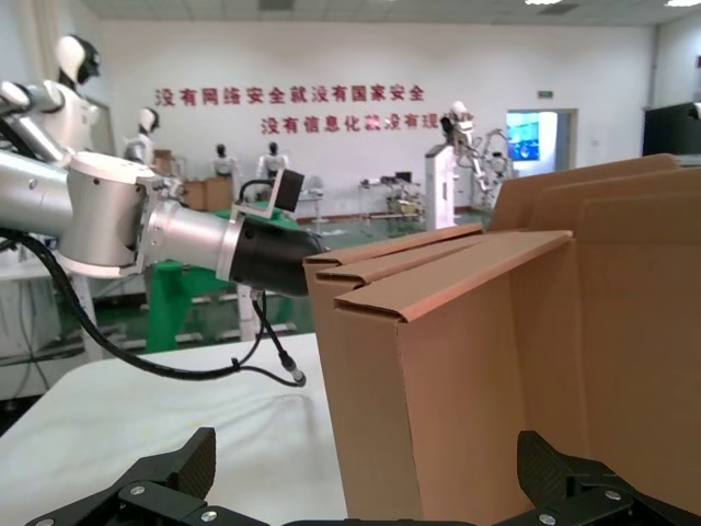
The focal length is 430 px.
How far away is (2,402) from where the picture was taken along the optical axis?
1608 mm

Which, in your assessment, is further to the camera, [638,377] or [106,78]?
[106,78]

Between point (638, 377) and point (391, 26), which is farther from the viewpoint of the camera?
point (391, 26)

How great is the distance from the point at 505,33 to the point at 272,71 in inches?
104.54

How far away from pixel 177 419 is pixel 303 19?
485.3cm

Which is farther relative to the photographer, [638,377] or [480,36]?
[480,36]

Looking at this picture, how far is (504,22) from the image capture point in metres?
4.767

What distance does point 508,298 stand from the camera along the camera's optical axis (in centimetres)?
33.9

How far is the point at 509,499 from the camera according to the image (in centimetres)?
32.9

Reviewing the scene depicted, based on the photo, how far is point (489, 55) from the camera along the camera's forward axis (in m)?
4.813

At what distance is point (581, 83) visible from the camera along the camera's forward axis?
499.8 centimetres

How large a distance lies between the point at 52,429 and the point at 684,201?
630mm

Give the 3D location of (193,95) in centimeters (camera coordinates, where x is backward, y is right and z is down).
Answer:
(-443.9, -166.0, -176.5)

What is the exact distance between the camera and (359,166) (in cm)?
481.6

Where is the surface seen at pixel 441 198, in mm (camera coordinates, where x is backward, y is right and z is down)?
(-3312, 687, -513)

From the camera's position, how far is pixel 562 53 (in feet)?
16.129

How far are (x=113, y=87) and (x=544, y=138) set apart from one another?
15.611ft

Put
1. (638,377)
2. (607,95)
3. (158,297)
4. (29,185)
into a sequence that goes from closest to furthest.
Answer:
1. (638,377)
2. (29,185)
3. (158,297)
4. (607,95)

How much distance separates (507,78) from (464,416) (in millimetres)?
5377

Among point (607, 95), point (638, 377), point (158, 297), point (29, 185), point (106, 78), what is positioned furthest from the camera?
point (607, 95)

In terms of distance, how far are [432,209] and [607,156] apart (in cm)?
321.5

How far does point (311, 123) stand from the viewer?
15.306ft

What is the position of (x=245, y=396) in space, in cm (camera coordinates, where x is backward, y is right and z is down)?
(-54.6, -13.6, 16.6)
